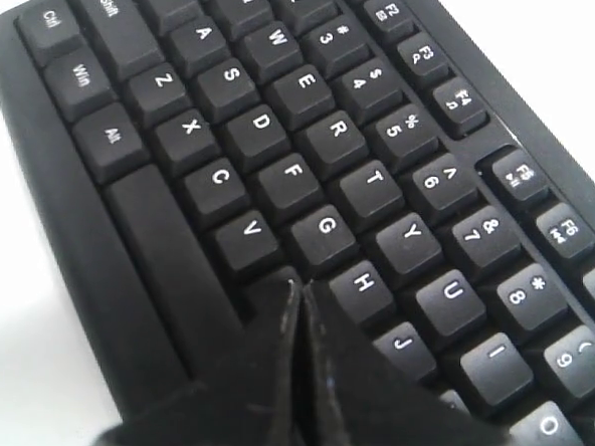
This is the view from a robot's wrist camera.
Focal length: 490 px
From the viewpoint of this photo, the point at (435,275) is 5.3 inches away.
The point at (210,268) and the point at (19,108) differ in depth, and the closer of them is the point at (210,268).
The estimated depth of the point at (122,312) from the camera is 5.4 inches.
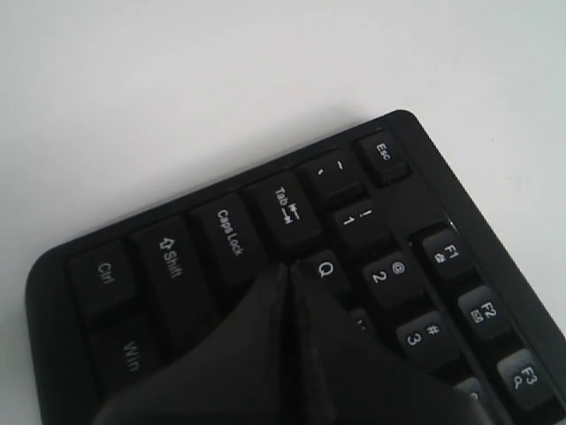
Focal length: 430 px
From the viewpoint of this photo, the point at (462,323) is 4.9 inches away.
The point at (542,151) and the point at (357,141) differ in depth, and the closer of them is the point at (357,141).
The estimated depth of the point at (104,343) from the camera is 4.8 inches.
